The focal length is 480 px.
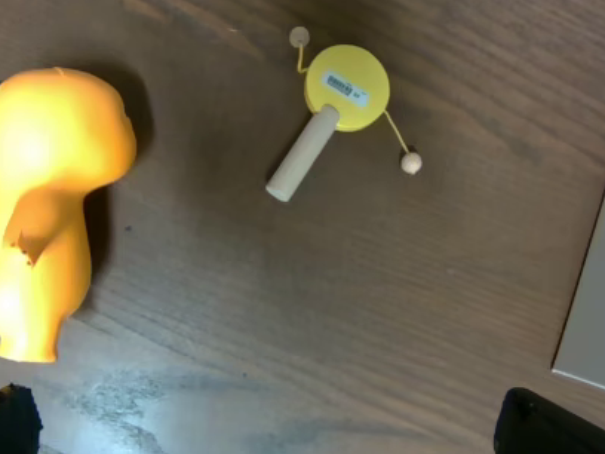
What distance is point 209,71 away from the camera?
27.9 centimetres

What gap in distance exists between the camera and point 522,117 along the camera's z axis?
0.31m

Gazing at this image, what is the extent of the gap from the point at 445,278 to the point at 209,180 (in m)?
0.15

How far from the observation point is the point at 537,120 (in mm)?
316

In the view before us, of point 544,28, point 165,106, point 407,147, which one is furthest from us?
point 544,28

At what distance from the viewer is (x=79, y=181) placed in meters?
0.22

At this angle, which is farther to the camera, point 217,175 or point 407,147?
point 407,147

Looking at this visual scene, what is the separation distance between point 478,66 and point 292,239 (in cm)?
15.8

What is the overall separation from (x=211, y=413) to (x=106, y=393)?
60 mm

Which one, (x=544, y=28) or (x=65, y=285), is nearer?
(x=65, y=285)

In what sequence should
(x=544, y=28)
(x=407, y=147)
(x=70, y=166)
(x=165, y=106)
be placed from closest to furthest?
(x=70, y=166) < (x=165, y=106) < (x=407, y=147) < (x=544, y=28)

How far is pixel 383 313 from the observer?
0.952 ft

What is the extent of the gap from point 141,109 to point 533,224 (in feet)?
0.81

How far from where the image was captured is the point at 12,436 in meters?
0.09

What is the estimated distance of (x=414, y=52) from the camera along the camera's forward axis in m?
0.30

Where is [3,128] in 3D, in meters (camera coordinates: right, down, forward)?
(-0.131, -0.044, 0.202)

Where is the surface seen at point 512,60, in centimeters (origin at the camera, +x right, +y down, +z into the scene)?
(13.0, -10.4, 31.5)

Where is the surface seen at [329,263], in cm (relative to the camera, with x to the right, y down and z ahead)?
(1.5, 2.1, 28.6)

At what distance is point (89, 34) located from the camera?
0.27m

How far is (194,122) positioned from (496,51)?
0.19 m

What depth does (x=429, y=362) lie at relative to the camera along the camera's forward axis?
0.964ft

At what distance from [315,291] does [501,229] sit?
4.83 inches

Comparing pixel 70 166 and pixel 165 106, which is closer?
pixel 70 166
